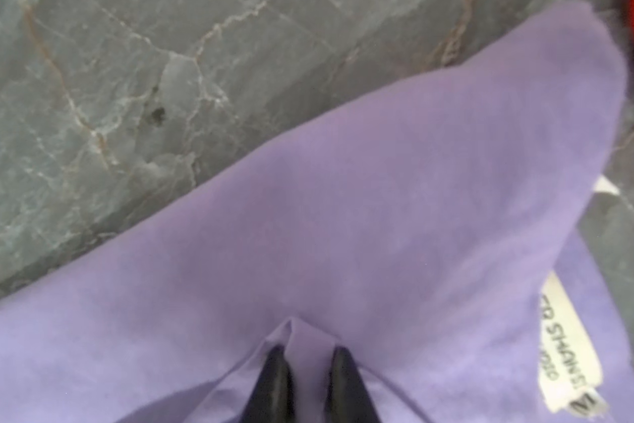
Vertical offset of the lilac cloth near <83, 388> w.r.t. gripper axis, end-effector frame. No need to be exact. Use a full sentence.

According to the wrist camera, the lilac cloth near <83, 388> sits relative to the claw's center line at 5 millimeters down.

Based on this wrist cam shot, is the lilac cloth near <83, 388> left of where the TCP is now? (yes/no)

yes

